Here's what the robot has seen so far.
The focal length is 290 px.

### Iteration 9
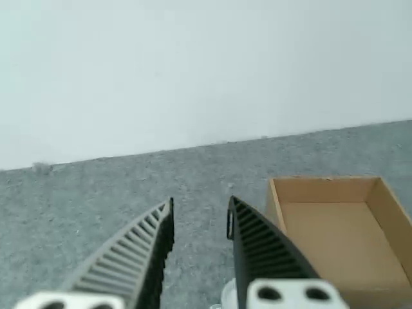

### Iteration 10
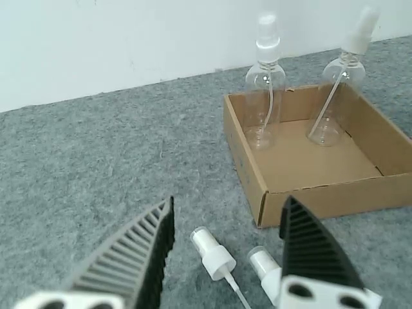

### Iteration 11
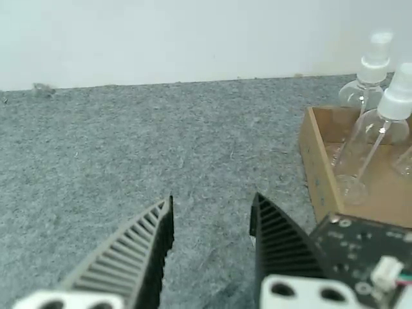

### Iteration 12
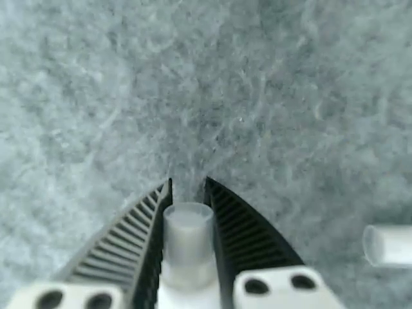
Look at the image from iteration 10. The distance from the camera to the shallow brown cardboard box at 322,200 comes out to 24.0 centimeters.
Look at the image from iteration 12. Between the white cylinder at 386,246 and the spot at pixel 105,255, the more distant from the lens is the white cylinder at 386,246.
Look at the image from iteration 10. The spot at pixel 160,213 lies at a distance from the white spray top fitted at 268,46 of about 20.2 centimeters.
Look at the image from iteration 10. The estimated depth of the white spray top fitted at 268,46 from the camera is 25.7 centimeters.
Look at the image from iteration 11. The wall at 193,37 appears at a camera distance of 49.2 centimeters.
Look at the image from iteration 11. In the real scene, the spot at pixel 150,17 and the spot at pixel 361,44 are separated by 36.5 centimeters, point to point.
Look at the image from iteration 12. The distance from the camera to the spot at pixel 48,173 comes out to 12.9 centimeters.
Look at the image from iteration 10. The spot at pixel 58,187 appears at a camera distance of 30.0 centimeters.
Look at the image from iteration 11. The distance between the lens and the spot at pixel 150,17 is 46.4 centimeters.
